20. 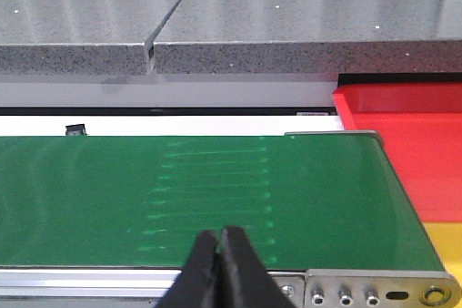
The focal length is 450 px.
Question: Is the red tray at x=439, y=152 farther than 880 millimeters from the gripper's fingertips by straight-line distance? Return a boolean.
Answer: False

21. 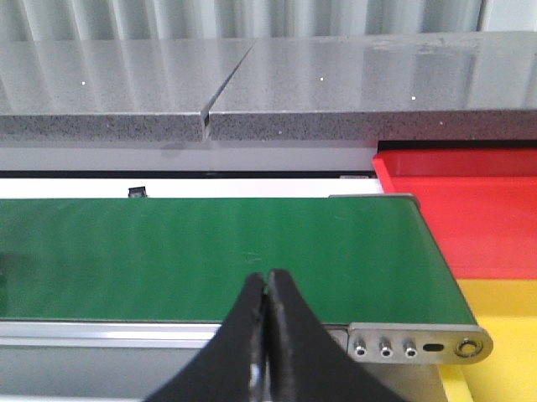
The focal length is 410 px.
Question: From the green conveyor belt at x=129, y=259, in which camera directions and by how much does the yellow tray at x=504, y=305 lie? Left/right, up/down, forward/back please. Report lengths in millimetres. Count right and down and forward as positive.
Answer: 288, 40, 23

